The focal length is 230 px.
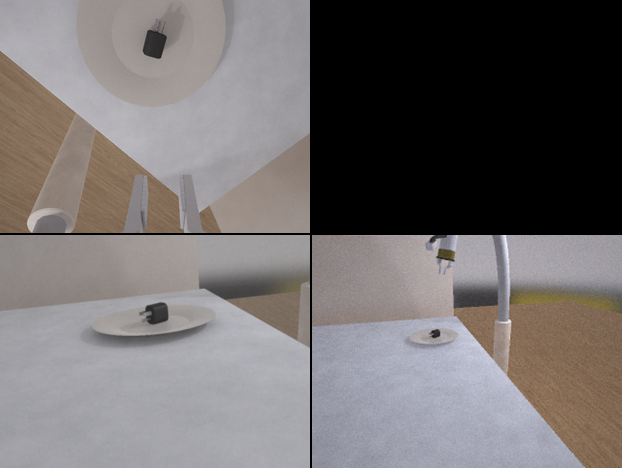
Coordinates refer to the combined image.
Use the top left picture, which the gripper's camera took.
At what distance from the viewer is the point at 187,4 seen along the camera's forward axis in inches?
13.23

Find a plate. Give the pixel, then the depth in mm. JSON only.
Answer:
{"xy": [126, 24], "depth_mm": 340}

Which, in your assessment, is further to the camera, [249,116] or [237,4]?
[249,116]

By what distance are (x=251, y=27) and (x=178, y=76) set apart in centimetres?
14.2

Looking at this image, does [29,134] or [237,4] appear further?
[29,134]

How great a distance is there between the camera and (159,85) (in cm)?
38.0

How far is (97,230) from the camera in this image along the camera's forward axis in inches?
66.79

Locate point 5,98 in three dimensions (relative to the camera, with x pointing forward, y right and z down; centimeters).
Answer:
(121.3, -77.0, -9.1)

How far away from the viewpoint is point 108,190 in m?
1.548

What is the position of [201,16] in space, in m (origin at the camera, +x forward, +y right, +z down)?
(0.342, 0.070, -0.150)

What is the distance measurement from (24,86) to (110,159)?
62.6cm

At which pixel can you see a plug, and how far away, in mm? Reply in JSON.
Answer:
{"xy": [155, 41], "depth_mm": 321}

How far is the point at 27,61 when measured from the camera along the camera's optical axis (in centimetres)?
34.8

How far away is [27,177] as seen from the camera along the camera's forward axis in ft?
4.675

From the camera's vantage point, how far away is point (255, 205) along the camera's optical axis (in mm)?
591

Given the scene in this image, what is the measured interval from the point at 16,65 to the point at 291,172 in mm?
1255

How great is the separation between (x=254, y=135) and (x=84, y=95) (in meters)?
0.340

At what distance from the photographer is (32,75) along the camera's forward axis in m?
0.357

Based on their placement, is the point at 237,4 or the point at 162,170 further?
the point at 162,170
